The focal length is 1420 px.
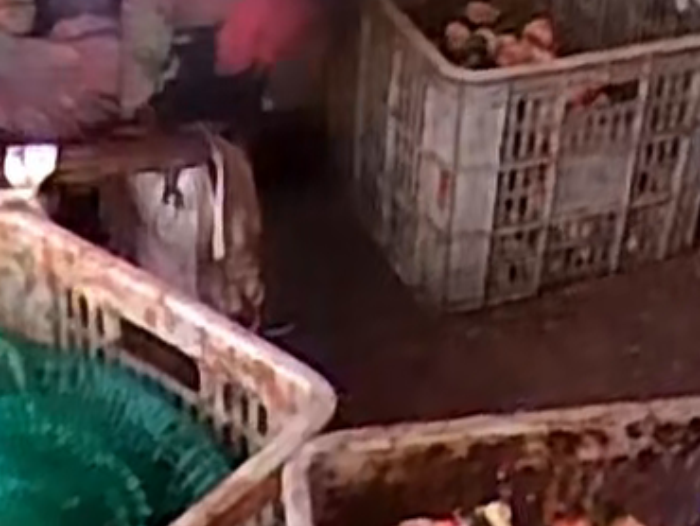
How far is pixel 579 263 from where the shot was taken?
151.6cm

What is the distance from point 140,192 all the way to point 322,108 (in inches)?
15.45

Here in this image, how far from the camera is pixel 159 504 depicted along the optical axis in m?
0.961

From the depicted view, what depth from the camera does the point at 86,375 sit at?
3.401ft

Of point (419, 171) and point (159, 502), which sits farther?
point (419, 171)

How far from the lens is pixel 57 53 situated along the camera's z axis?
105.8 cm

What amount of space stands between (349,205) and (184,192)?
1.432 feet

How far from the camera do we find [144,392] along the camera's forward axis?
1032 millimetres

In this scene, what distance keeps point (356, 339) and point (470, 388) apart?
0.145 meters

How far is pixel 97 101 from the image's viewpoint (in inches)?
42.50

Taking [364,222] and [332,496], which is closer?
[332,496]

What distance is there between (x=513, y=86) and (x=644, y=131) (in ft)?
0.630

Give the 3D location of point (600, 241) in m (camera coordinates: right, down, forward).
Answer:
(0.269, -0.023, 1.508)

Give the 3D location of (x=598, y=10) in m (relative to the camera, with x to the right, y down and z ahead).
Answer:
(0.293, -0.298, 1.641)

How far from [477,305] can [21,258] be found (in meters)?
0.535

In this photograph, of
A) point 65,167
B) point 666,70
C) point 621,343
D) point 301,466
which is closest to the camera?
point 301,466

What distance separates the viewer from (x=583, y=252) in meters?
1.506

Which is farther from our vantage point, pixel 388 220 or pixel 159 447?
pixel 388 220

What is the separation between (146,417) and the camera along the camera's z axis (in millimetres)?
1010

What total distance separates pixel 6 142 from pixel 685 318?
757 millimetres

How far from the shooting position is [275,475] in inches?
35.32

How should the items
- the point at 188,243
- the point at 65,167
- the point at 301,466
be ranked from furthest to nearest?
the point at 188,243
the point at 65,167
the point at 301,466

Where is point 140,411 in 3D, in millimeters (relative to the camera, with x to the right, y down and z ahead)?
(-144, 102, 1014)
